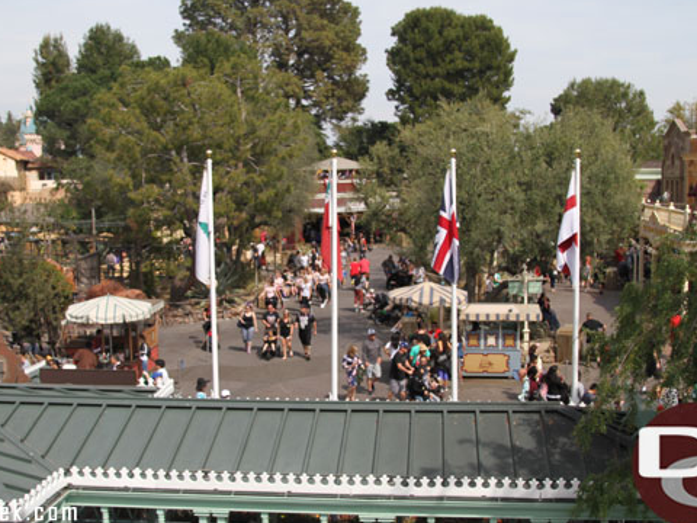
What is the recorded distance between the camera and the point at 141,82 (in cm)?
3375

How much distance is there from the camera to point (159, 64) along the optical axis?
5664 centimetres

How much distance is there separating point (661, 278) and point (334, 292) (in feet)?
25.6

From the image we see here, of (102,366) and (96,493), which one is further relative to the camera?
(102,366)

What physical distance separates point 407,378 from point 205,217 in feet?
18.8

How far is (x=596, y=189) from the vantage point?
24.8 metres

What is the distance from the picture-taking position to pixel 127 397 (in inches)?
411

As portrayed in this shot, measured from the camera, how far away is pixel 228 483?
8.74 m

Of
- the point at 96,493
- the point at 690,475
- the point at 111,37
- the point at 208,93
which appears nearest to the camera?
the point at 690,475

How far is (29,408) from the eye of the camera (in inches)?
390

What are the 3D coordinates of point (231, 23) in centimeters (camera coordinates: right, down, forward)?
(-916, -1861, 6724)

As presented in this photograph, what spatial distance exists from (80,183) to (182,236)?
1349 cm

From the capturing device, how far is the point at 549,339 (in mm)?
24083

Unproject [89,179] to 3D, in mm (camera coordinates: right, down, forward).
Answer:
(-10324, -3268, 34102)

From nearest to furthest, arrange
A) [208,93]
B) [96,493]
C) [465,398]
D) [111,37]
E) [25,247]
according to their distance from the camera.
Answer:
[96,493], [465,398], [25,247], [208,93], [111,37]

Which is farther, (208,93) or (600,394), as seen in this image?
(208,93)

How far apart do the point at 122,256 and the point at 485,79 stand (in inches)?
1284

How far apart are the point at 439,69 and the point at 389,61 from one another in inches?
185

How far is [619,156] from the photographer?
25785 millimetres

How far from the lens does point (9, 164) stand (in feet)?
214

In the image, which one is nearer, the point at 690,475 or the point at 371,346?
the point at 690,475

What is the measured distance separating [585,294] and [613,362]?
85.1 ft

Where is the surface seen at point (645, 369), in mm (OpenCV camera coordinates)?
(2940, 1071, 8614)
